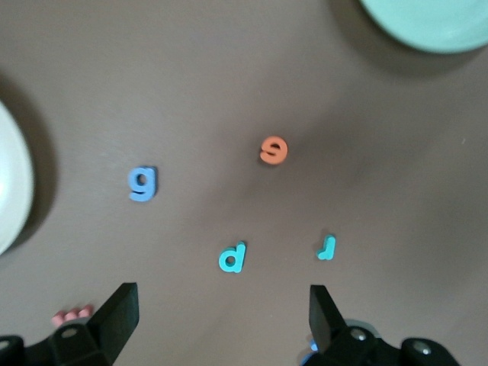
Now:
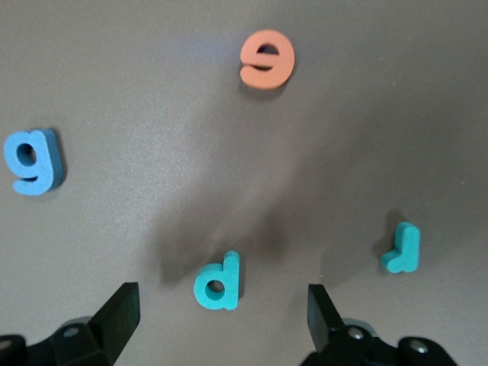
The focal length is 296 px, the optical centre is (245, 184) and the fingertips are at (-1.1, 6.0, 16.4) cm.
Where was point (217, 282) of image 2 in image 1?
[232, 257]
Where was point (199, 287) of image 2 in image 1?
[222, 259]
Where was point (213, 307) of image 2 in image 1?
[227, 271]
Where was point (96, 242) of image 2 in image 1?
[167, 229]
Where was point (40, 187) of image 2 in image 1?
[144, 197]
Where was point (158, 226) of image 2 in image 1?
[204, 224]
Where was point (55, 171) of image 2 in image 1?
[154, 190]
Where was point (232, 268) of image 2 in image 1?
[241, 250]
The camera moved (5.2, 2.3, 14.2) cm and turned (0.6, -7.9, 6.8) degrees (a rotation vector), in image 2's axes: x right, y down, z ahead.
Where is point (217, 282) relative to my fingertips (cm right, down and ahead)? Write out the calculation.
Same point in image 1: (232, 257)
Lens distortion: small
Without the rotation = (232, 257) rotated by (-0.6, 7.9, -6.8) degrees = (282, 259)
Parallax in x = 282 − 217 = 65 px
Pixels from centre = 282 − 245 = 37 px
Depth = (focal length × move right − pixels from centre × move ahead) ÷ parallax = (296 × 5.2 − 37 × 14.2) ÷ 65 = (1539.2 − 525.4) ÷ 65 = 1013.8 ÷ 65 = 15.6 cm
Right of the camera = (x − centre x) × depth ÷ focal length = (217 − 245) × 15.6 ÷ 296 = -1.5 cm
Down from the camera = (y − centre y) × depth ÷ focal length = (282 − 184) × 15.6 ÷ 296 = 5.2 cm
Offset = (right, down, depth) − fingertips = (-1.5, 5.2, 15.6) − (-1.1, 6.0, 16.4) = (-0.4, -0.8, -0.8) cm
If I closed now, would that point be between the fingertips? yes
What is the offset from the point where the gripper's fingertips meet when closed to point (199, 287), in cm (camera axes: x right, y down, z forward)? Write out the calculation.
Same point in image 1: (222, 259)
Lens distortion: small
Without the rotation = (222, 259) rotated by (-0.6, 7.9, -6.8) degrees = (272, 262)
Parallax in x = 272 − 199 = 73 px
Pixels from centre = 272 − 245 = 27 px
Depth = (focal length × move right − pixels from centre × move ahead) ÷ parallax = (296 × 5.2 − 27 × 14.2) ÷ 73 = (1539.2 − 383.4) ÷ 73 = 1155.8 ÷ 73 = 15.8 cm
Right of the camera = (x − centre x) × depth ÷ focal length = (199 − 245) × 15.8 ÷ 296 = -2.5 cm
Down from the camera = (y − centre y) × depth ÷ focal length = (287 − 184) × 15.8 ÷ 296 = 5.5 cm
Offset = (right, down, depth) − fingertips = (-2.5, 5.5, 15.8) − (-1.1, 6.0, 16.4) = (-1.4, -0.5, -0.6) cm
If I closed now, would that point be between the fingertips? yes
